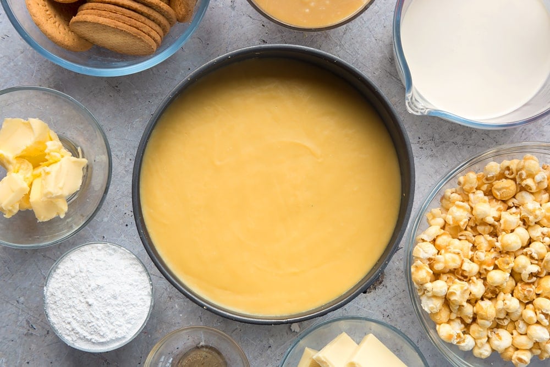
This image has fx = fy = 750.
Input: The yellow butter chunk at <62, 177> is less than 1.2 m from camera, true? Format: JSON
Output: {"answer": true}
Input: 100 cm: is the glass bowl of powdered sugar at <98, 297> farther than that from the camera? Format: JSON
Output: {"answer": false}
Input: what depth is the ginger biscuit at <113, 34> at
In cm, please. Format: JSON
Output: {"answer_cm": 57.6}
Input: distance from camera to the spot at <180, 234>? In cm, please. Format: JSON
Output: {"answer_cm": 59.9}
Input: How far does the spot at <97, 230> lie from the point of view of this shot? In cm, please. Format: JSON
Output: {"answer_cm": 64.3}
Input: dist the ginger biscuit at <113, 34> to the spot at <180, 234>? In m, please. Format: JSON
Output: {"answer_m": 0.164}
